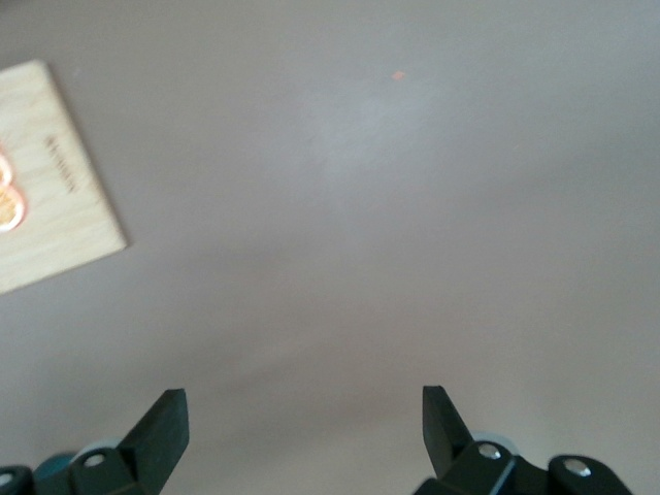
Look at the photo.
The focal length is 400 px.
depth from camera for the board near (x=46, y=174)
Answer in centimetres. Leave out the unit. Answer: 48.2
Does pixel (x=453, y=299) lie farther from the camera than pixel (x=88, y=114)? Answer: yes
Checking: how far is pixel (x=56, y=21) from my camera right now in centimetres? Leave out the unit. Answer: 47.3
